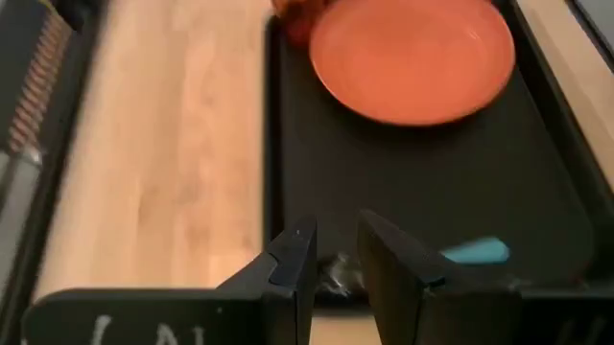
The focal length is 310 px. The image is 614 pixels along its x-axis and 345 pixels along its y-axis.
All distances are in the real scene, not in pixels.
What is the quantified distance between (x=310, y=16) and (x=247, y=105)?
0.160 meters

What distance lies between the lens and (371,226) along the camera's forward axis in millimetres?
90

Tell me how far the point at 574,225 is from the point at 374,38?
0.326 metres

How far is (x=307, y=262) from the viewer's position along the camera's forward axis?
7.4 centimetres

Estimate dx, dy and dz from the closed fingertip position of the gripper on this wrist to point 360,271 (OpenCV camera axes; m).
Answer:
(0.042, 0.079, 0.207)

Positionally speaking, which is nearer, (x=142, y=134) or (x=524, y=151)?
(x=524, y=151)

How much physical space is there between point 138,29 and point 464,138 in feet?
1.740

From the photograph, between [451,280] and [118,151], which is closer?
[451,280]

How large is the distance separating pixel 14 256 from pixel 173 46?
347 mm

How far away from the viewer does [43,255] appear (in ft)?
1.177

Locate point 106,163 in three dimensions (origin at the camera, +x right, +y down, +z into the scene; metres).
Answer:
(-0.268, -0.016, 0.405)

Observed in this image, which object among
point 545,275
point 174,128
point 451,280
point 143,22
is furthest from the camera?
point 143,22

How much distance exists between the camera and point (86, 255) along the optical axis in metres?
0.355

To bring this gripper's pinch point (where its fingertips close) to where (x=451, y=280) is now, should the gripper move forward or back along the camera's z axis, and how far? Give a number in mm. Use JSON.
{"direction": "back", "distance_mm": 49}

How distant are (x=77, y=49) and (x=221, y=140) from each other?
0.306 metres

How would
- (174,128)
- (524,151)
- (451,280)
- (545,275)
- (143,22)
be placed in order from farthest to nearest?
1. (143,22)
2. (174,128)
3. (524,151)
4. (545,275)
5. (451,280)

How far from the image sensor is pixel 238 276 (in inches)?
2.48

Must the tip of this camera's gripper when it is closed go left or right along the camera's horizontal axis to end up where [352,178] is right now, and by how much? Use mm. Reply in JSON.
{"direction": "right", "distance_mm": 40}

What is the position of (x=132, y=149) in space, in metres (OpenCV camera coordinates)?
(-0.235, -0.034, 0.411)

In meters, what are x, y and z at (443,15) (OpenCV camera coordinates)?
(0.190, -0.226, 0.434)

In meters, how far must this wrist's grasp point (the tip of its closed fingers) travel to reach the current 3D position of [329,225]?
0.234

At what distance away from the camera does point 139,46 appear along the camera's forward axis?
1.623 feet

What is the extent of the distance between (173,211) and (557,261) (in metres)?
0.412

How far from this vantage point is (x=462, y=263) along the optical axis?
309 mm

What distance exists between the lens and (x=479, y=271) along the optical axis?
30.4 cm

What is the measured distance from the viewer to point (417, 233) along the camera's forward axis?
326 millimetres
